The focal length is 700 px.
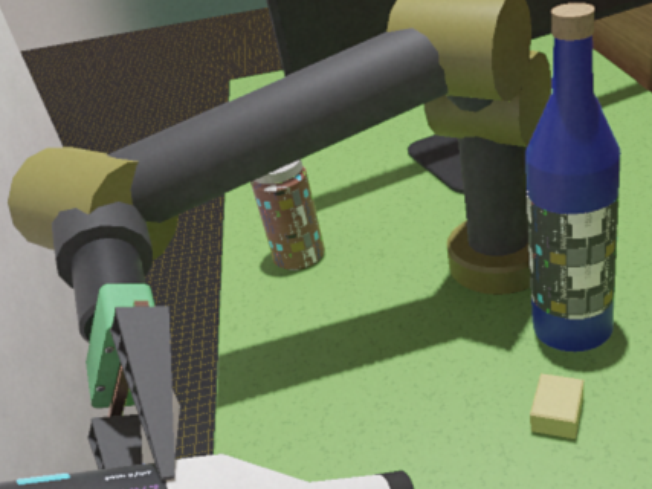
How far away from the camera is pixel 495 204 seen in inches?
26.33

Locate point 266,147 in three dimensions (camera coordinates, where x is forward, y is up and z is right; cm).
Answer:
(55.9, 7.6, -4.5)

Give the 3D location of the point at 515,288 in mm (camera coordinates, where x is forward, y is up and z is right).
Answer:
(696, -44, 192)

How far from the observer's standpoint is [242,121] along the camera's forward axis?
0.556m

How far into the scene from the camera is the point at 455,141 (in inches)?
38.76

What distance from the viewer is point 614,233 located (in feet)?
1.842

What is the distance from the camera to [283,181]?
2.459 feet

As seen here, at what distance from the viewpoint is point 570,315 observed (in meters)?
0.597

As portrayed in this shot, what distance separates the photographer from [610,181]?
527mm

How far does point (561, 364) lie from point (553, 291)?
0.072 meters

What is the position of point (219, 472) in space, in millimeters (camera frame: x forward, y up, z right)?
(378, -118, -54)

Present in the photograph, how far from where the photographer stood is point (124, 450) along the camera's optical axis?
465 millimetres

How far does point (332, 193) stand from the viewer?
3.110ft
